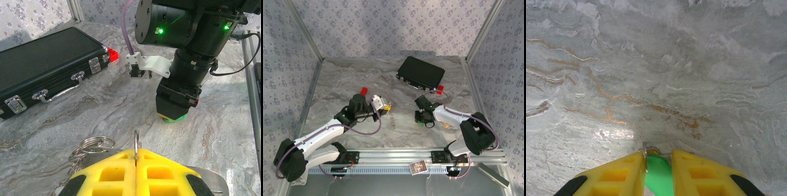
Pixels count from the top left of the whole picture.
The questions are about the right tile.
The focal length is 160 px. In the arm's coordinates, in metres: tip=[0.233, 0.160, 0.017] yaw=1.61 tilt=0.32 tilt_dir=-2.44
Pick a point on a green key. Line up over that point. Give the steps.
Green key: pixel (658, 177)
Going straight down, the gripper lands at: (659, 156)
Gap right in the image ≈ -0.001 m
Gap up in the image ≈ -0.015 m
Image right, in the arm's axes = (cos(yaw), sin(yaw)) = (cos(1.61), sin(1.61)) = (-0.039, 0.999)
Image up, in the arm's axes = (-sin(yaw), cos(yaw)) = (-0.999, -0.039)
Move = gap right × image right + gap up × image up = -0.001 × (-0.039, 0.999) + (-0.015) × (-0.999, -0.039) = (0.015, 0.000) m
Target = tip + move = (0.233, 0.160) + (0.015, 0.000) = (0.248, 0.160) m
Length of the move = √(0.015² + 0.000²) = 0.015 m
Lined up before moving (within 0.02 m)? 0.015 < 0.02, so yes
